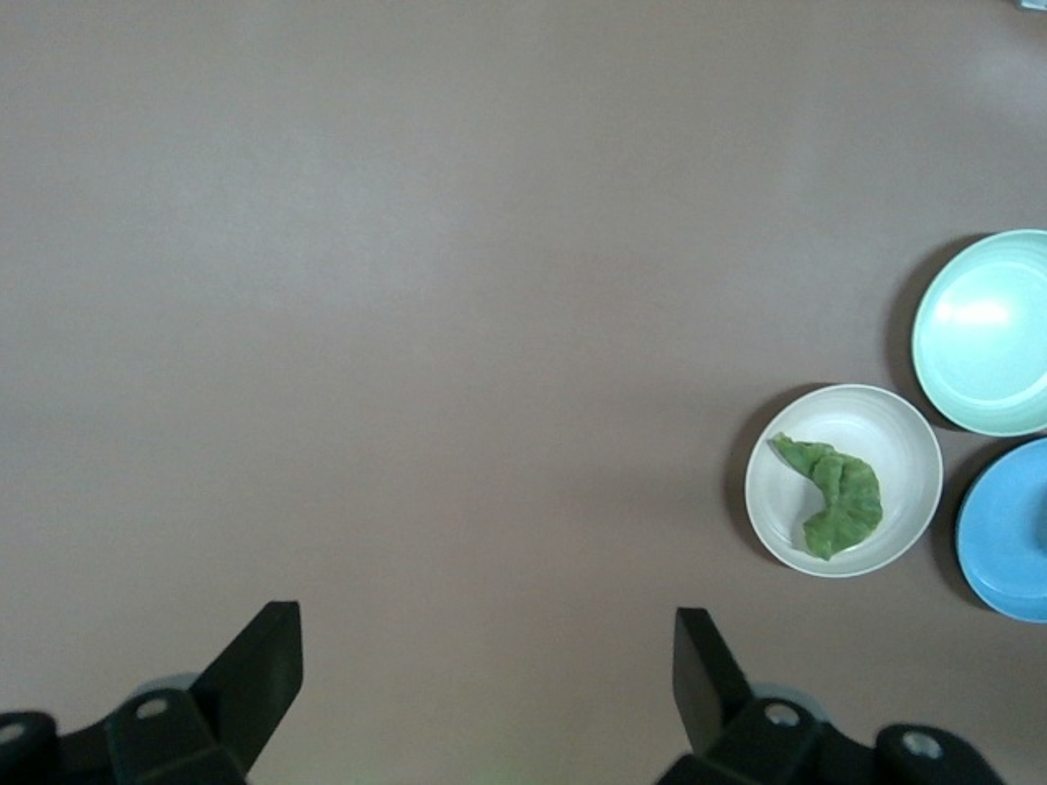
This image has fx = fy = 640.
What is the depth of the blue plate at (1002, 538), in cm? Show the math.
True size ≈ 16.2 cm
Edge pixels: (1002, 458), (1002, 612)
Apparent size = 612 - 458 = 154 px
Distance from the camera = focal length · true size / apparent size = 640 · 16.2 / 154 = 67.3 cm
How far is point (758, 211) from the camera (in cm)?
60.9
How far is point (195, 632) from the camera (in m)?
0.66
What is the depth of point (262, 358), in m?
0.62
